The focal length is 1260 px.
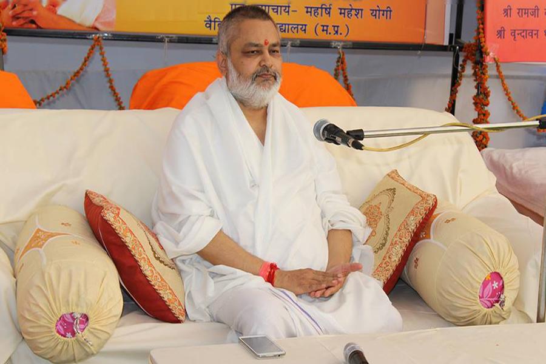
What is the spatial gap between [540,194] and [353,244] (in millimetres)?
2130

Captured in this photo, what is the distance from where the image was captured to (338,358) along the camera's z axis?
2.73m

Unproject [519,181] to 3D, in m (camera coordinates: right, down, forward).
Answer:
(1.33, 0.00, 6.83)

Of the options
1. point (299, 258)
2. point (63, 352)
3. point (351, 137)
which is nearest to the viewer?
point (351, 137)

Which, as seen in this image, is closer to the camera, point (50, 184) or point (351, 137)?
point (351, 137)

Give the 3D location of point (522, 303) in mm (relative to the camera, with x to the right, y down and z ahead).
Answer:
(851, 414, 4314)

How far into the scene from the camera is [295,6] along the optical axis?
863 centimetres

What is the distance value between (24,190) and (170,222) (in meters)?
0.56

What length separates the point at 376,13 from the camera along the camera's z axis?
8946 millimetres

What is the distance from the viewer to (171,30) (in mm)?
8249

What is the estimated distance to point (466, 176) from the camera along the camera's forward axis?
5336 millimetres

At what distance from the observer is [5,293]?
3.57m

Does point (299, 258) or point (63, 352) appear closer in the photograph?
point (63, 352)

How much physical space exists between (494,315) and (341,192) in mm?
928

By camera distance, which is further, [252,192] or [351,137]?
[252,192]

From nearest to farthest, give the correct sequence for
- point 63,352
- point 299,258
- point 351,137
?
1. point 351,137
2. point 63,352
3. point 299,258

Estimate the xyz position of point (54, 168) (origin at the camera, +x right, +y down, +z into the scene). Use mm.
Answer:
(-806, -50, 4666)

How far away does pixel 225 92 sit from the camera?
15.4 feet

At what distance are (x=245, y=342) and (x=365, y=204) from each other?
7.20 ft

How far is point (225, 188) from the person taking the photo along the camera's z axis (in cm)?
441

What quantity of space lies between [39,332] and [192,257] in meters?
1.08

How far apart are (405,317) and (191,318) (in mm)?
733

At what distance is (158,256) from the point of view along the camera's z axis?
161 inches
